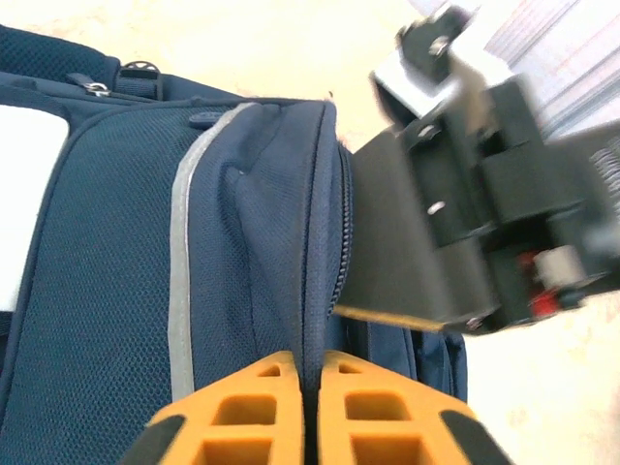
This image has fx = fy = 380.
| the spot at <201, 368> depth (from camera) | 116mm |
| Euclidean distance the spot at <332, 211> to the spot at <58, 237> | 124mm |
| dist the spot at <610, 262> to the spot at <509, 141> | 47mm |
